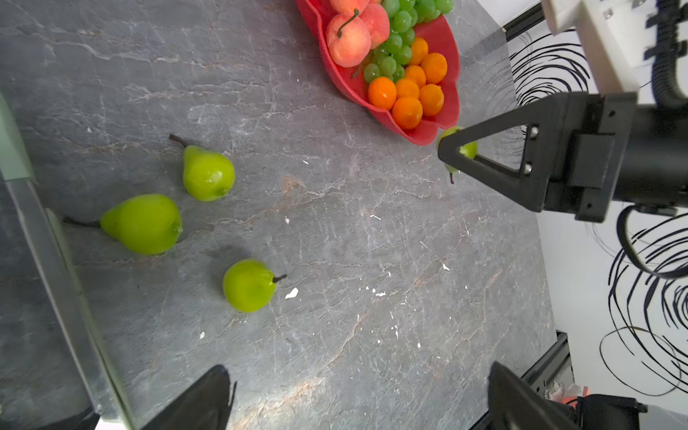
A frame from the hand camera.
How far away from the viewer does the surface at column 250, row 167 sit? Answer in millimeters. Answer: 215 mm
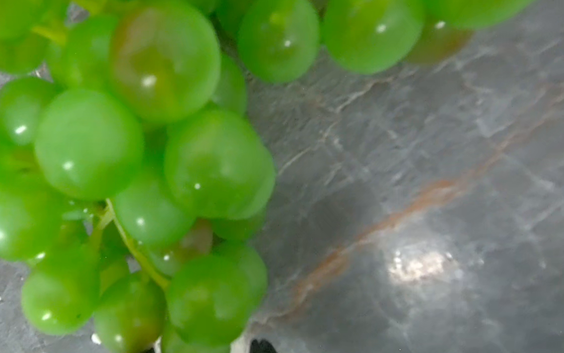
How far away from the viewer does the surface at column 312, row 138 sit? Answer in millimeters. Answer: 101 mm
